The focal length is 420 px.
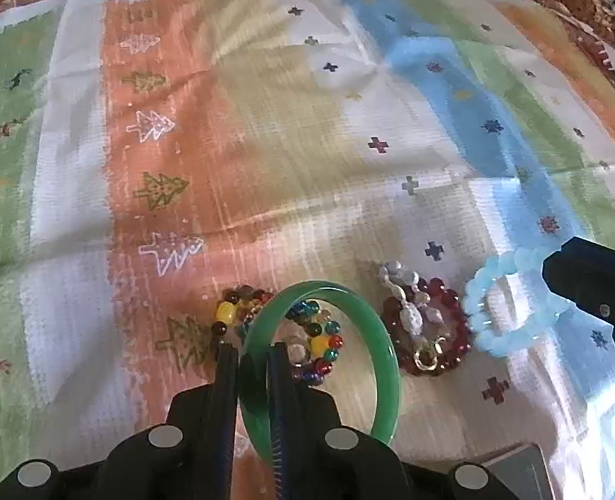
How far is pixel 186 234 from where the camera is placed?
0.283 metres

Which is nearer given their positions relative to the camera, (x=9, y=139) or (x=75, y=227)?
(x=75, y=227)

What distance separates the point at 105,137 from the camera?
32.3 cm

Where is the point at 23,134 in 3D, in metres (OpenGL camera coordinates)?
(-0.255, 0.108, -0.310)

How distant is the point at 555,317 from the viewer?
0.310 meters

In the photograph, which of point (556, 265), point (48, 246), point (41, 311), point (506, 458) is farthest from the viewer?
point (48, 246)

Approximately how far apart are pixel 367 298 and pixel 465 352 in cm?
8.1

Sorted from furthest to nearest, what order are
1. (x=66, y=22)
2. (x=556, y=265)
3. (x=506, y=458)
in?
(x=66, y=22) → (x=506, y=458) → (x=556, y=265)

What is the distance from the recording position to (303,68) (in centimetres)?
40.9

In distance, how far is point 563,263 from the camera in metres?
0.153

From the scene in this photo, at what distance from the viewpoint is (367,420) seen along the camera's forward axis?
248 mm

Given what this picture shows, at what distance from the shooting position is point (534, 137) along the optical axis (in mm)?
427

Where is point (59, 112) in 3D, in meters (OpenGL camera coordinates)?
(-0.228, 0.131, -0.329)

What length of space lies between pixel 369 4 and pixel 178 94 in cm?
33.1

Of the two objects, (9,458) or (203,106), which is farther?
(203,106)

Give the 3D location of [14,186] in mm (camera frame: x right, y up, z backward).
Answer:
(-237, 54, -282)

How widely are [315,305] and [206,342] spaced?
0.248 feet

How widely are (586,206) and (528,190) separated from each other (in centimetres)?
9.3

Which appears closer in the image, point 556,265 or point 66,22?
point 556,265

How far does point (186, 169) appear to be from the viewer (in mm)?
322

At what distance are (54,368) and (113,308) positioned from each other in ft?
0.184

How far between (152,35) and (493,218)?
399 millimetres

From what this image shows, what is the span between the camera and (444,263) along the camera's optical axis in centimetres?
31.6
